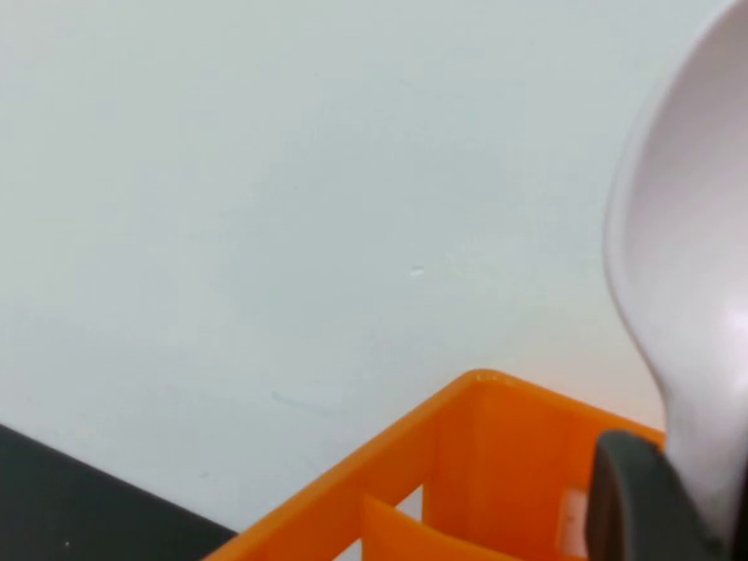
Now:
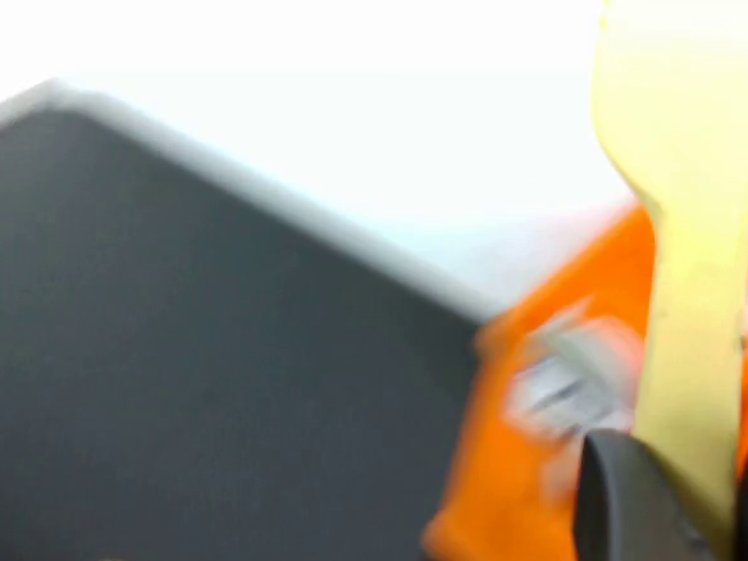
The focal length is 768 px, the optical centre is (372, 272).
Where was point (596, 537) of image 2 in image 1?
on the gripper
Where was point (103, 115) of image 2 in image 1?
out of view
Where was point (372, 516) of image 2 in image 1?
out of view
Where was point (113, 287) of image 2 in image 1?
out of view
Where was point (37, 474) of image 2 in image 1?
out of view
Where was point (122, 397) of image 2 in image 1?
out of view
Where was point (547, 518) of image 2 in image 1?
out of view
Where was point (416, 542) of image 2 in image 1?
out of view
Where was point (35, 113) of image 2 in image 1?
out of view
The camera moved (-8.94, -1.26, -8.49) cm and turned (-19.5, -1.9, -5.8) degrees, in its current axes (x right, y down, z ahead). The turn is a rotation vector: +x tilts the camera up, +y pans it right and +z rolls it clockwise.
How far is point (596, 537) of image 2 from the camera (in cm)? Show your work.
In image 1: it moves with the camera, so can't triangulate
Estimated depth ~ 10.0 cm
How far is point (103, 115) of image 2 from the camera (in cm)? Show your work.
In image 1: out of view, so can't triangulate
Estimated depth ~ 56.0 cm
